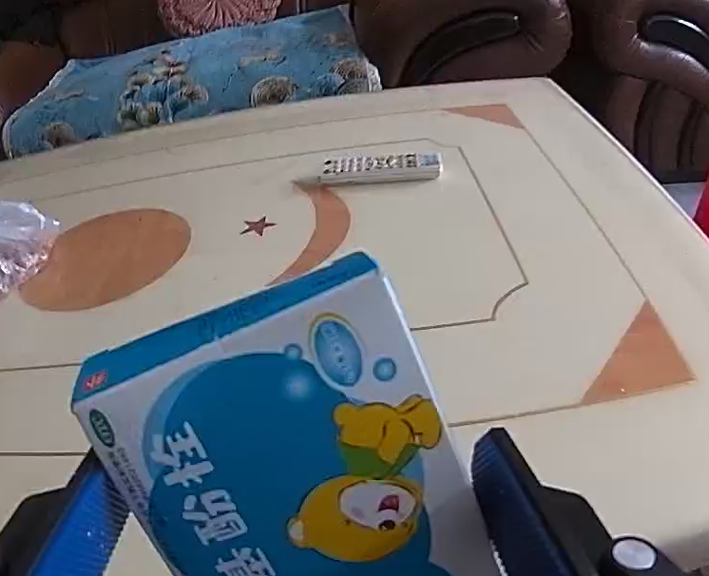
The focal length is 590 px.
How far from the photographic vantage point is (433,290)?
50.8 cm

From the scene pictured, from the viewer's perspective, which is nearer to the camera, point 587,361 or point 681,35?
point 587,361

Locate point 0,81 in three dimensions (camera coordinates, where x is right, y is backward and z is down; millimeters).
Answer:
(-979, -1348, -587)

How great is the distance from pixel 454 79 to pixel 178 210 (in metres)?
0.85

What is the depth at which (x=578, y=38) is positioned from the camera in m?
1.35

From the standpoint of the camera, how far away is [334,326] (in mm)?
96

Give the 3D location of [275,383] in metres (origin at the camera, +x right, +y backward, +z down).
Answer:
(-0.013, -0.096, 0.016)

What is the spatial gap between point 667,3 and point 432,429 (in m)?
1.50

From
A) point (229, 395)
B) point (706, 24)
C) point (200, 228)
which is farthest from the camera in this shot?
point (706, 24)

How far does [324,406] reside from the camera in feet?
0.32

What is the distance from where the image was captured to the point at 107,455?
0.09 m

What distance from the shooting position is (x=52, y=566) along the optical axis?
0.07 meters

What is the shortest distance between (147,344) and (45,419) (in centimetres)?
39.9

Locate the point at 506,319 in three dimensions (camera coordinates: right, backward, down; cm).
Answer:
(12.4, -46.9, 2.6)

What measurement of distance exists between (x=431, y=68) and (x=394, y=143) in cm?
62.6

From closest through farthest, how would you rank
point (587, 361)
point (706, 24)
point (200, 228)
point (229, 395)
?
point (229, 395)
point (587, 361)
point (200, 228)
point (706, 24)

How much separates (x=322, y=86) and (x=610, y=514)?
1124mm

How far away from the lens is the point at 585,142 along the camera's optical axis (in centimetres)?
71.1

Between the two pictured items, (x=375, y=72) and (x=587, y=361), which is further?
(x=375, y=72)

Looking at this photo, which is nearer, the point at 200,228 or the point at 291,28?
the point at 200,228

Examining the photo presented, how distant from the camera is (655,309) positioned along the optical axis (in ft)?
1.49

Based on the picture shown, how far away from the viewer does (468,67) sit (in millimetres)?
1266

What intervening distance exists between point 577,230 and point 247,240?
0.34m
